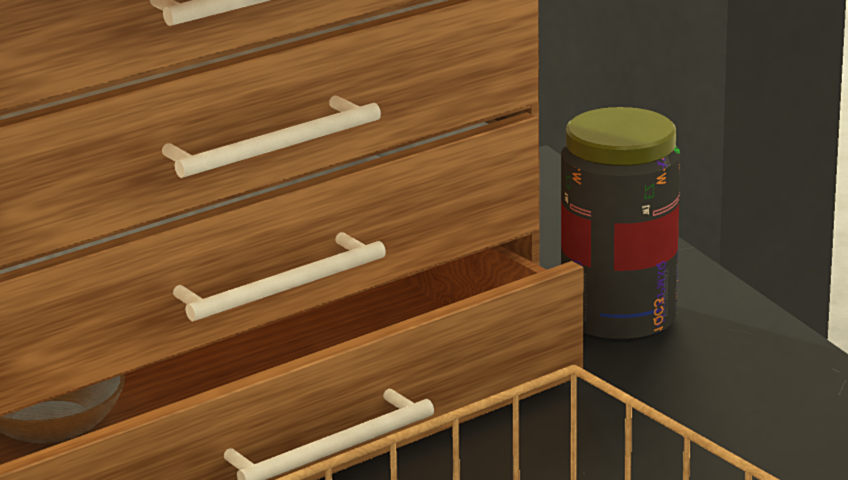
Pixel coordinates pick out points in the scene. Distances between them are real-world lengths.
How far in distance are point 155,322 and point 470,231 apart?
0.244m

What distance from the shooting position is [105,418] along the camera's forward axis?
1.539 m

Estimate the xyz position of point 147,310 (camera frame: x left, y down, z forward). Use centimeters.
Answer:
(16.8, 4.3, 139.7)

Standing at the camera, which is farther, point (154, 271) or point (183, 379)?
point (183, 379)

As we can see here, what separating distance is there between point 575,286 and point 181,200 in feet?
0.991

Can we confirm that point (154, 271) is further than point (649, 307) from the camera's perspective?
No

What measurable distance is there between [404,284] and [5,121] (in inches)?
18.90

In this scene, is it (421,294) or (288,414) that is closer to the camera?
(288,414)

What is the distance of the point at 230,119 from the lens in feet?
4.553

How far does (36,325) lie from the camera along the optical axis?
1.351 meters

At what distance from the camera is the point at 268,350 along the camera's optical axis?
1.623 meters

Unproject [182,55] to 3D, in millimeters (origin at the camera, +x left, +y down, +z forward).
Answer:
(142, -109, 1351)

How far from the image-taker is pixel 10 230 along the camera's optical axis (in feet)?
4.327

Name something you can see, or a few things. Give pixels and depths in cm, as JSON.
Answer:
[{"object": "jar", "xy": [622, 220], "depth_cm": 159.6}]

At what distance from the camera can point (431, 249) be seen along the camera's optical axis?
4.992ft

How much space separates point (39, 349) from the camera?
1358 mm

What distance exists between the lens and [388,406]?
1479 millimetres
